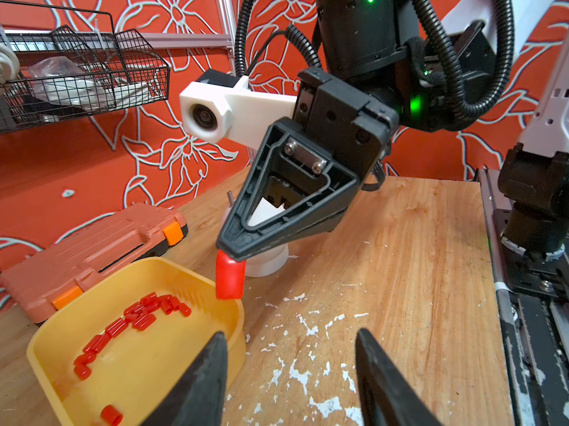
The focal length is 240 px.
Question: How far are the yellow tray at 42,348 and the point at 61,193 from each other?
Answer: The direct distance between the yellow tray at 42,348 and the point at 61,193 works out to 13.9 inches.

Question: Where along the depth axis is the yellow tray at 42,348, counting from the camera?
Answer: Measured from the camera, the yellow tray at 42,348 is 11.5 inches away.

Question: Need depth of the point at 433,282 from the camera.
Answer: In camera coordinates, the point at 433,282 has a depth of 13.5 inches.

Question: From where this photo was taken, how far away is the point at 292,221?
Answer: Looking through the camera, the point at 292,221 is about 5.1 inches away.

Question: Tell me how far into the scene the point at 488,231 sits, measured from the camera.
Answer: The camera sees the point at 488,231 at a depth of 16.2 inches.

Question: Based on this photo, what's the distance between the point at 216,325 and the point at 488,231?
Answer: A straight line from the point at 216,325 to the point at 488,231 would be 18.5 inches long.

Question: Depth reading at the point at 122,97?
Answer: The camera depth at the point at 122,97 is 18.0 inches.

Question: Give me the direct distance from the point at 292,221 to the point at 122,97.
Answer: Taking depth into account, the point at 292,221 and the point at 122,97 are 19.7 inches apart.

